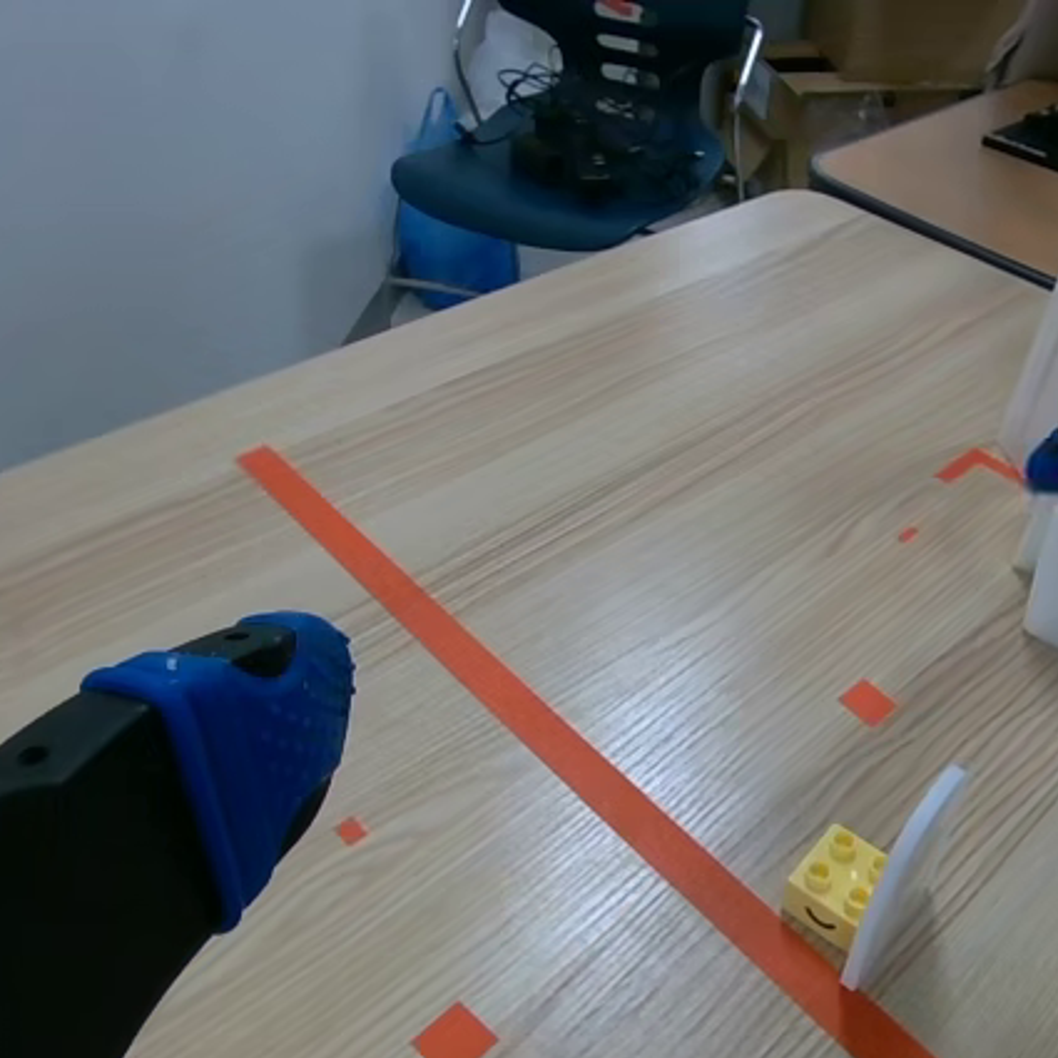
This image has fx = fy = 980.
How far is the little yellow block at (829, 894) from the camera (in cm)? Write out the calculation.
Physical size ≈ 3.6 cm
Opposite edges: (809, 928), (862, 840)
Size in pixels = √((862 - 809)² + (928 - 840)²) = 103 px
Distance from the camera = focal length · physical size / size in pixels = 980 · 3.6 / 103 = 34.3 cm
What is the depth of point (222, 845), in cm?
9.2
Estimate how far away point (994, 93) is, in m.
1.006
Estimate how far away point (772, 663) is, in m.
0.439
